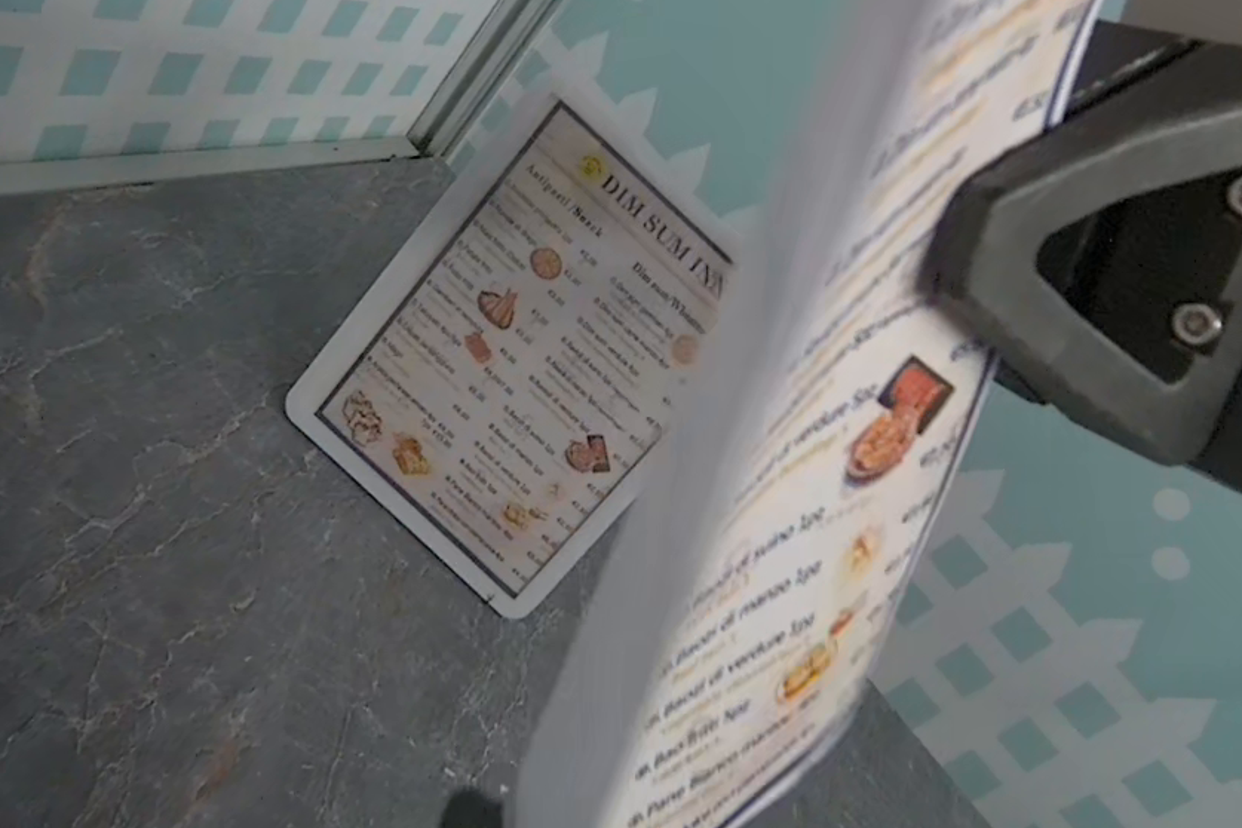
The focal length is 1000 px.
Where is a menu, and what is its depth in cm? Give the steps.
Pixel: (496, 388)
Opposite edges: (397, 510), (673, 196)
Apparent span = sqrt((673 - 397)^2 + (510 - 196)^2) = 418 px
Real span ≈ 20.7 cm
Distance = focal length * real span / apparent span = 1000 * 20.7 / 418 = 49.5 cm
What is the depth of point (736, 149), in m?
0.759
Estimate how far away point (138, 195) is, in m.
0.568
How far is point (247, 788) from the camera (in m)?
0.379
